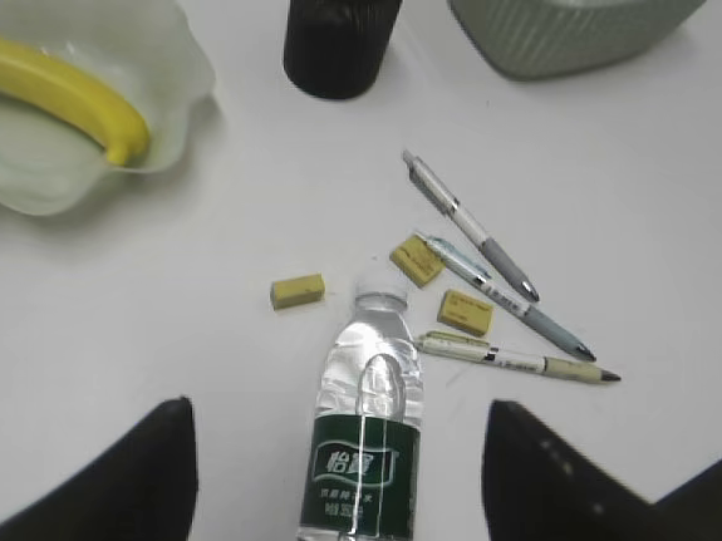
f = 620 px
Robot self-check: advance 20 cm in gripper direction; still short of the bottle seen at (363,458)?
1. No 2. Yes
1.

How far should the hand move laterally to line up with the bottle seen at (363,458)?
1.5 cm to the right

